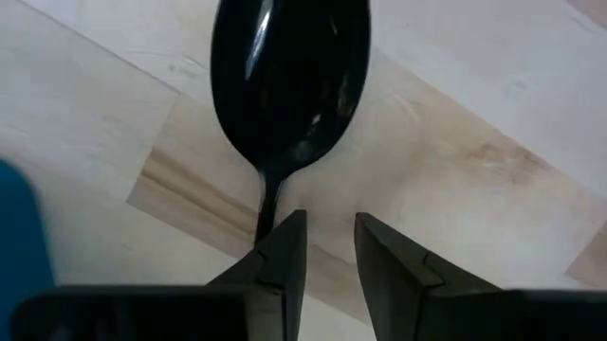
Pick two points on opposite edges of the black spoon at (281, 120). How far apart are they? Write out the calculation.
Real size ≈ 4.2 cm
Opposite edges: (218, 120), (350, 120)
Apparent size = 350 - 218 = 132 px
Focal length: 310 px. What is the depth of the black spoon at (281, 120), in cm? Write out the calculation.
Depth = focal length · real size / apparent size = 310 · 4.2 / 132 = 9.9 cm
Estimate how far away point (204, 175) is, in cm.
10.6
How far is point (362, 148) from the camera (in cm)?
10.6
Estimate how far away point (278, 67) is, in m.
0.091
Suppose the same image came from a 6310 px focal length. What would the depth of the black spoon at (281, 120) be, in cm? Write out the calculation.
Depth = focal length · real size / apparent size = 6310 · 4.2 / 132 = 200.8 cm
